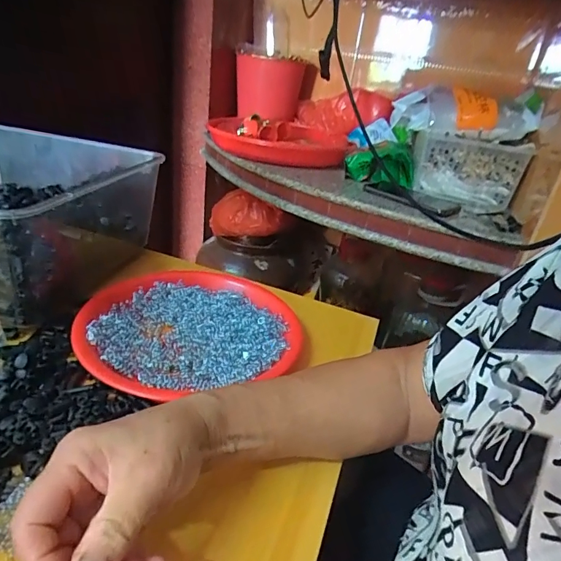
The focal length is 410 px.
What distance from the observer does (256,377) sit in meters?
0.394

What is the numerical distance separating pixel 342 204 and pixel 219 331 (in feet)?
1.298

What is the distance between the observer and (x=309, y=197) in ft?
2.624

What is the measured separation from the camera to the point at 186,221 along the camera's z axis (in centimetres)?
131.1

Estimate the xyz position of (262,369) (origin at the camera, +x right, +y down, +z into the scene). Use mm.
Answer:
(-18, 87, 404)

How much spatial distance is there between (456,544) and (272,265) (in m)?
0.988

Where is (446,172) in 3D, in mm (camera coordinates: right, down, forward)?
(316, -205, 788)

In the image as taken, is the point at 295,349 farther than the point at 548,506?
Yes

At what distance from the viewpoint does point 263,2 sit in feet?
3.994

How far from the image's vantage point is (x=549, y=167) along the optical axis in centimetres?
75.4

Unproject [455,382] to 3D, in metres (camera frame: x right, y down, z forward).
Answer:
(0.126, 0.074, 0.299)

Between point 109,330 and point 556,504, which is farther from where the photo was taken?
point 109,330

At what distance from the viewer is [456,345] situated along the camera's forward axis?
297 mm

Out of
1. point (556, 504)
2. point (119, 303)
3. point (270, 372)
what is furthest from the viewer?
point (119, 303)

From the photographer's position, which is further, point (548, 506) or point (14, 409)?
point (14, 409)

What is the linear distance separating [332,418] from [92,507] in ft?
0.548

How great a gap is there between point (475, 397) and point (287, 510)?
0.159 m

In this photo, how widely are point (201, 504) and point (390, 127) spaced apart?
96.0 cm

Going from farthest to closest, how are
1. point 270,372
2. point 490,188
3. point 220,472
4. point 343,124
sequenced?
point 343,124 → point 490,188 → point 270,372 → point 220,472

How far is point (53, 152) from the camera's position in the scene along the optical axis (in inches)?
24.49

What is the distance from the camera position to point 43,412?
33.0 centimetres

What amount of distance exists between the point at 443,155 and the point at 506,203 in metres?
0.151

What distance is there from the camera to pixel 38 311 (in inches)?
16.46
